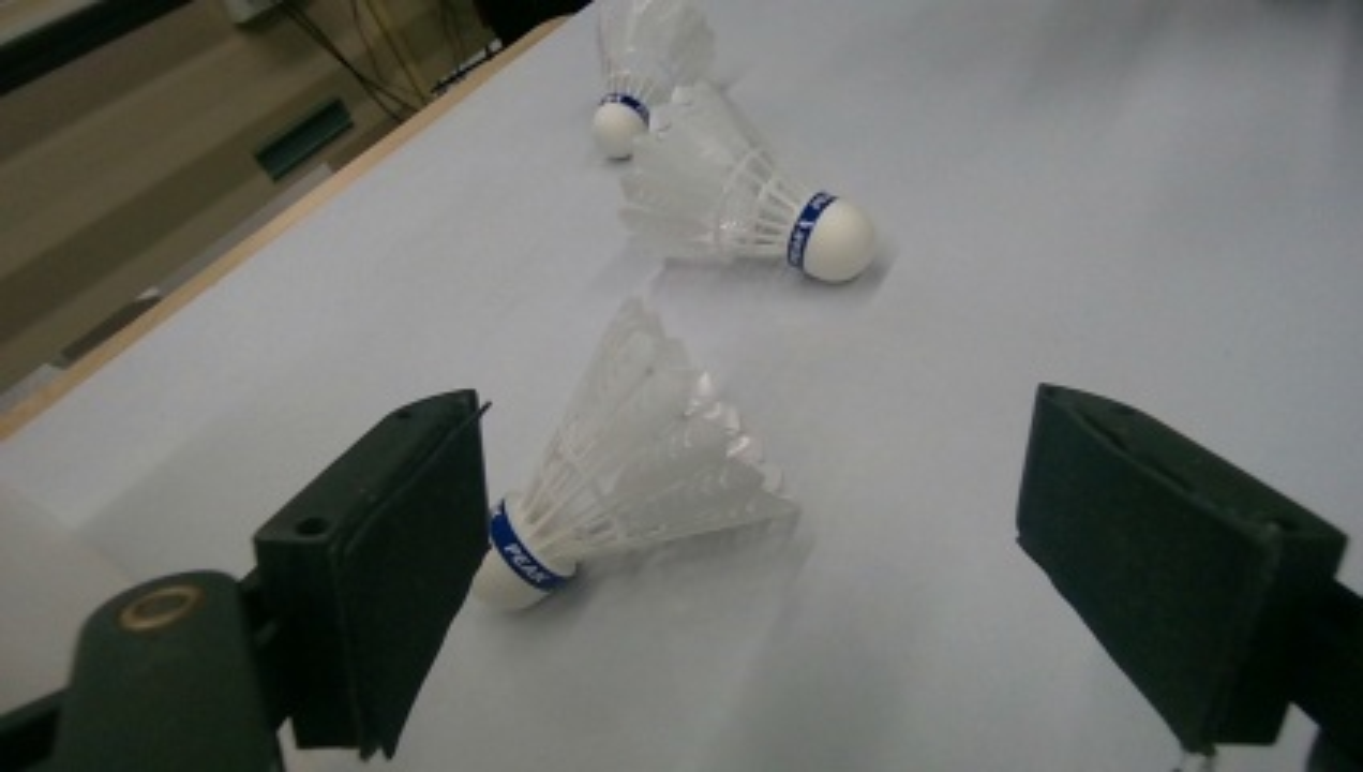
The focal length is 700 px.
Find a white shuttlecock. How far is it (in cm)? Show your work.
Pixel: (721, 207)
Opposite edges: (645, 136), (810, 275)
Apparent span = √((810 − 645)² + (275 − 136)²) = 216 px
Real span ≈ 7.2 cm
Depth = focal length × real span / apparent span = 700 × 7.2 / 216 = 23.3 cm
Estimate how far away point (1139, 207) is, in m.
0.213
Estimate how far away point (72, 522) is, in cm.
26.6
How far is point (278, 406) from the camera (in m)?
0.281
